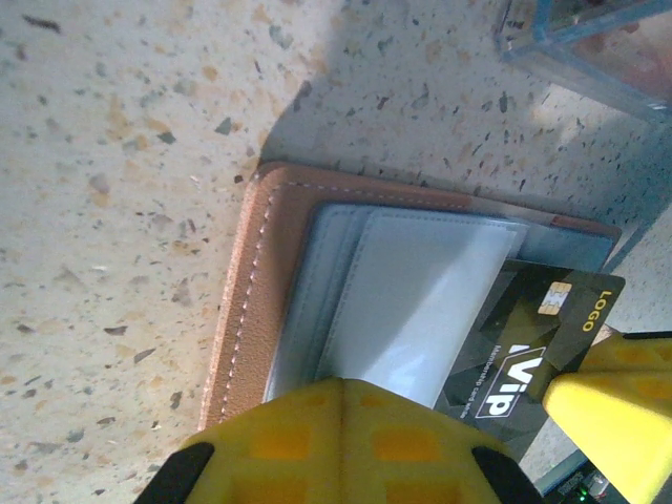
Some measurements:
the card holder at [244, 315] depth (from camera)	7.6 cm
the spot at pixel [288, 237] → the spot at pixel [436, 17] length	4.9 cm
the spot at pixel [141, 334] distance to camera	6.9 cm
